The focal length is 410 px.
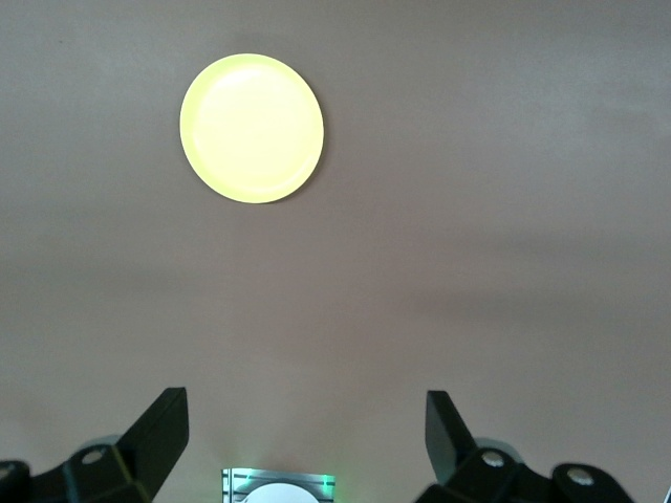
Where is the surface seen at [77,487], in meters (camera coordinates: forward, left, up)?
(0.095, 0.062, -0.055)

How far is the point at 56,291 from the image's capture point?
60.1cm

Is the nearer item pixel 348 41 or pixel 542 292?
pixel 348 41

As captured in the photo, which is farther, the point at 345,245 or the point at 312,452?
the point at 312,452

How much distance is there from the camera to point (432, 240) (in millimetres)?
571

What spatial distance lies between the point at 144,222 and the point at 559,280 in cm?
60.0

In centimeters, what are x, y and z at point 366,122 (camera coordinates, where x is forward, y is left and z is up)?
(52.9, -3.7, 17.1)

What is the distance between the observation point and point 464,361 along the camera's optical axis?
0.622 metres

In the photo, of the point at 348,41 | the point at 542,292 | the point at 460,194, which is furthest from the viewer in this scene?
the point at 542,292

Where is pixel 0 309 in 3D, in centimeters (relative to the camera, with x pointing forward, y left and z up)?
(60.9, 51.2, -8.6)

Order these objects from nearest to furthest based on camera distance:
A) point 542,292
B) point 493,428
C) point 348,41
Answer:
1. point 348,41
2. point 542,292
3. point 493,428

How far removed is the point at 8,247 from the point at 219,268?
0.307 meters

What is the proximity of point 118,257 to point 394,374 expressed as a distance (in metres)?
0.448

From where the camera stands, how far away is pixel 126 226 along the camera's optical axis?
57.3 cm

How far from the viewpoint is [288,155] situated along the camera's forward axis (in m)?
0.538

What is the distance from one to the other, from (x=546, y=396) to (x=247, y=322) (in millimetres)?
482

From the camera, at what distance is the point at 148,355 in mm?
628

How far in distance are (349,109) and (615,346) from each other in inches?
20.90

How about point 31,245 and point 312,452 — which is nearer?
point 31,245

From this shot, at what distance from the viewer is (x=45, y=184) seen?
557 millimetres

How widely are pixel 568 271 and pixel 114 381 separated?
714 millimetres

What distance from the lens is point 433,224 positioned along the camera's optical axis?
565mm

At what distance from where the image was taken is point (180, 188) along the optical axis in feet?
1.826
